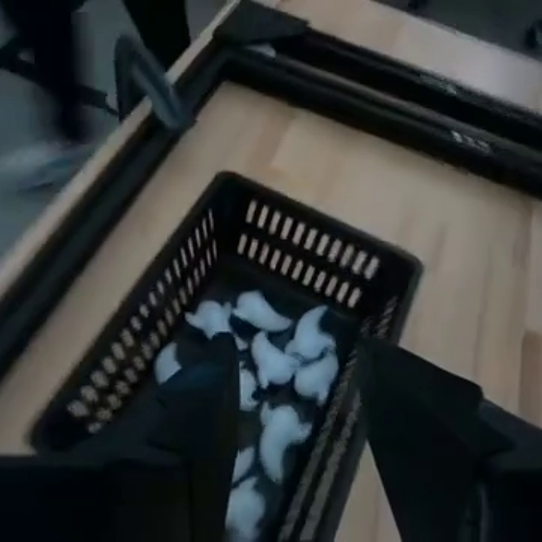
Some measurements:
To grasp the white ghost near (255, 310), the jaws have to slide left.
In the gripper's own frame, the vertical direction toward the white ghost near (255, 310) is down.
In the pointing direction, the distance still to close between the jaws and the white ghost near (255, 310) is 143 millimetres.
